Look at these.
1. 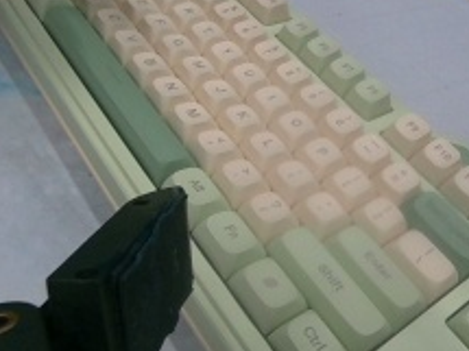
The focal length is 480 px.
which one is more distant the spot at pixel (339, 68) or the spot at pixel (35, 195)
The spot at pixel (339, 68).
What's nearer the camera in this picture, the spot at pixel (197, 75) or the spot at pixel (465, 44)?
The spot at pixel (197, 75).
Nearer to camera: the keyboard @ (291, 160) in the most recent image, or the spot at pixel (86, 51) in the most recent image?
The keyboard @ (291, 160) in the most recent image.
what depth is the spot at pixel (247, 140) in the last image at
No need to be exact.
200 millimetres.
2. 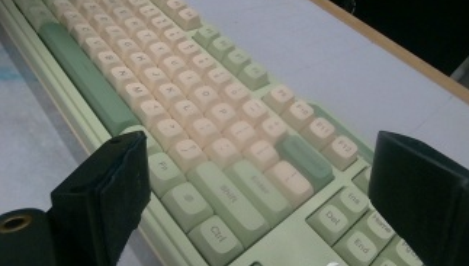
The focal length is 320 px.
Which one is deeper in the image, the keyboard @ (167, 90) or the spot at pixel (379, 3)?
The spot at pixel (379, 3).
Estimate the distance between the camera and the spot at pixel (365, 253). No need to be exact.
158 millimetres.
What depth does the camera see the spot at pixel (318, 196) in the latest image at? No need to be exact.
182 millimetres.
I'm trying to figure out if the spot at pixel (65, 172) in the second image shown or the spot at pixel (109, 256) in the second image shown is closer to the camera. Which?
The spot at pixel (109, 256) in the second image shown.
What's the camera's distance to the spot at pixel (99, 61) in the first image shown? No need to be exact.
222 millimetres.
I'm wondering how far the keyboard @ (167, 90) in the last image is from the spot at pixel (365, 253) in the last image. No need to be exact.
150 millimetres.
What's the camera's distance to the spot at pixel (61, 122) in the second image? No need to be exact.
206 millimetres.
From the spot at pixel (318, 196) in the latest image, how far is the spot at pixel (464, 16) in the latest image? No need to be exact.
1625 millimetres.
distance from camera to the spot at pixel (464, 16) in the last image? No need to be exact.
1380 millimetres.
